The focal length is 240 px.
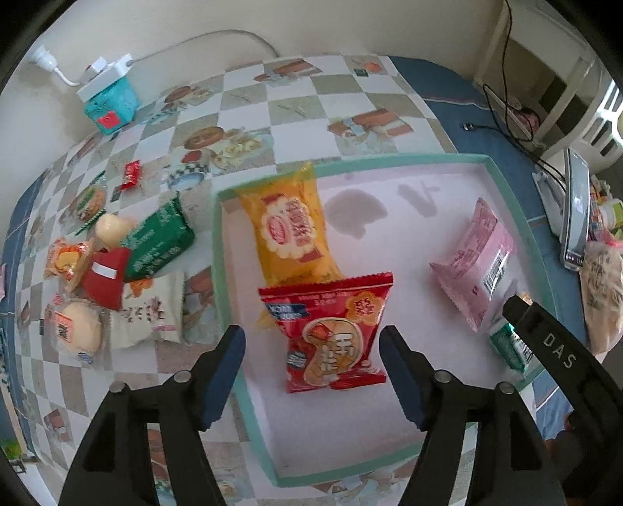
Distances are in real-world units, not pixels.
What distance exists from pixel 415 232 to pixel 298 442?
0.653 feet

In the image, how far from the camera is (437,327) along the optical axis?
171mm

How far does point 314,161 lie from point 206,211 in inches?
4.57

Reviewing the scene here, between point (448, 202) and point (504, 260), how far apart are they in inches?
3.34

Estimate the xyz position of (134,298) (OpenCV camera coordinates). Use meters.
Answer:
(-0.151, 0.027, 0.164)

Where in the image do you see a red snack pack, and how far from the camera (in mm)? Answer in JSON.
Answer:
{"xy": [331, 330], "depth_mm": 128}

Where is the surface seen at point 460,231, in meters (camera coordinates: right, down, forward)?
(0.144, -0.034, 0.195)

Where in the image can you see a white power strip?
[104, 80]

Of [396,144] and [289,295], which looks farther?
[396,144]

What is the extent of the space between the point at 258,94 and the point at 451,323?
35.6 centimetres

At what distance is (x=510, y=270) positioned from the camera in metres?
0.181

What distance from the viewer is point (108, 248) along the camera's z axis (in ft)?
0.601

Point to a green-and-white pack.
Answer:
(510, 344)

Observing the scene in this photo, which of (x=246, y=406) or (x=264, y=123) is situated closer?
(x=246, y=406)

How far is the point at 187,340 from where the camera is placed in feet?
0.568

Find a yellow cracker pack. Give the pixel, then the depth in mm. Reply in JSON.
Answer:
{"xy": [290, 234], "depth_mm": 145}

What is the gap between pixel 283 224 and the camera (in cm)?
14.7

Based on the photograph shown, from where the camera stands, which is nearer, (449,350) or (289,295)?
(289,295)

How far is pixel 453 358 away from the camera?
6.40 inches

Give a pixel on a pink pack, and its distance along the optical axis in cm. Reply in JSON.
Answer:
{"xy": [476, 260], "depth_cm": 14.8}

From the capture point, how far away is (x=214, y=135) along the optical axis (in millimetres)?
239

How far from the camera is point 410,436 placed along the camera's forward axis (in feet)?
0.476
